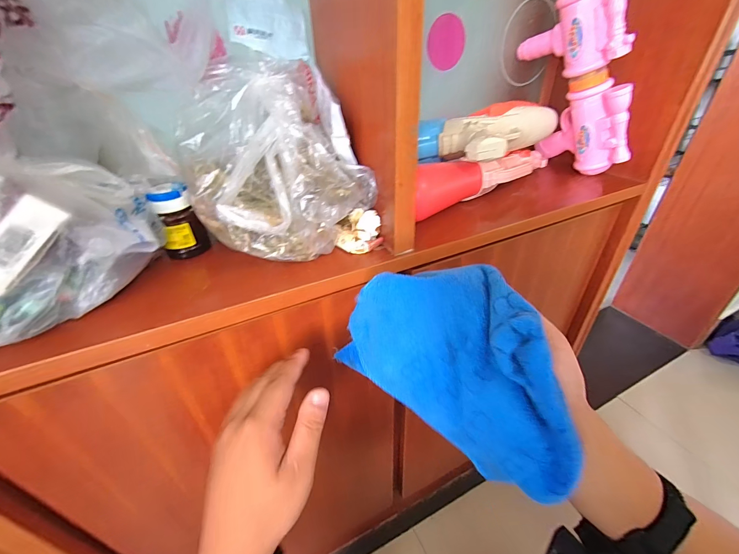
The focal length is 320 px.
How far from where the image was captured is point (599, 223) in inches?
20.03

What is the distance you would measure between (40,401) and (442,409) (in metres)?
0.331

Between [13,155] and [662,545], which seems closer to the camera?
[662,545]

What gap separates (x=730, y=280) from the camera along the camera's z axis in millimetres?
1053

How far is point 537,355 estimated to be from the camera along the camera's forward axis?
21.5cm

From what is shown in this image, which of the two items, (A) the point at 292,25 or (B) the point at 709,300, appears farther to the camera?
(B) the point at 709,300

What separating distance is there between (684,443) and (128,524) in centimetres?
132.4

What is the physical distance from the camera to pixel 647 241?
4.140 ft

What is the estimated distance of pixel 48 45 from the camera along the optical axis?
0.262 metres

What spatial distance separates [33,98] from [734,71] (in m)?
1.594

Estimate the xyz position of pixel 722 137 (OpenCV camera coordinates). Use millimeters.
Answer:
(1076, -425, 984)

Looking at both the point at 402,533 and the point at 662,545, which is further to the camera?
the point at 402,533

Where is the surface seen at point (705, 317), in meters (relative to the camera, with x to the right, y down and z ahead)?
(1.199, 0.145, 1.153)

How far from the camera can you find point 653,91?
0.449m

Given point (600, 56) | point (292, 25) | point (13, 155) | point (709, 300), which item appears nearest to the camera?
point (13, 155)

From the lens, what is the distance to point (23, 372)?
233mm

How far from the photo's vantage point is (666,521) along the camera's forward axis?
237 mm

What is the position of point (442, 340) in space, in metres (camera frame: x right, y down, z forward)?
(0.056, 0.049, 0.250)

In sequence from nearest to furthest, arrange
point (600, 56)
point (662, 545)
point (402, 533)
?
point (662, 545)
point (600, 56)
point (402, 533)

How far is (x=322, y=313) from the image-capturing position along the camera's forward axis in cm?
35.2

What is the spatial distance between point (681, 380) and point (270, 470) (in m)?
1.401

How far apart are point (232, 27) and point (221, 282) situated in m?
0.261

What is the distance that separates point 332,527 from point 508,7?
3.603ft
